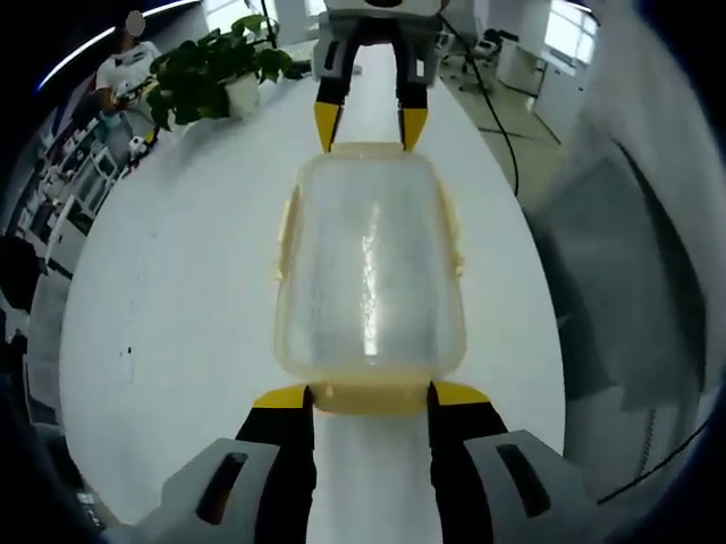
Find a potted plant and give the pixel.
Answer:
(210, 74)

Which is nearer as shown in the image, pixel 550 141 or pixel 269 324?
pixel 269 324

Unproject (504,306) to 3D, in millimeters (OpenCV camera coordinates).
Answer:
(146, 36, 229)

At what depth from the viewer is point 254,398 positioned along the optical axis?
0.659ft

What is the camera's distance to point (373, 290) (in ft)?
0.67

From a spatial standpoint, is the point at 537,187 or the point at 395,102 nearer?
the point at 395,102

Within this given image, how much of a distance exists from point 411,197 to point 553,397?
0.27 meters

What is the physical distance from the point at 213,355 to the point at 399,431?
0.700 feet

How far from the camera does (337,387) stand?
11.3 centimetres

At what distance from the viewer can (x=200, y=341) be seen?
0.23 meters

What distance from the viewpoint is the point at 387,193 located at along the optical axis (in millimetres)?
219

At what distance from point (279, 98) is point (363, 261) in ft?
1.90

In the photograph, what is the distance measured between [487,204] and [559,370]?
231 mm

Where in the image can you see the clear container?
[369,272]

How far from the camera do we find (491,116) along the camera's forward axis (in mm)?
1709

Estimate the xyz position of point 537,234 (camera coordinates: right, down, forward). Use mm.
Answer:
(241, -56, 281)

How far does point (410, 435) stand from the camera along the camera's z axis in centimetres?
18.2

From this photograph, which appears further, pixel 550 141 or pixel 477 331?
pixel 550 141

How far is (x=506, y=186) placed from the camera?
0.30 metres
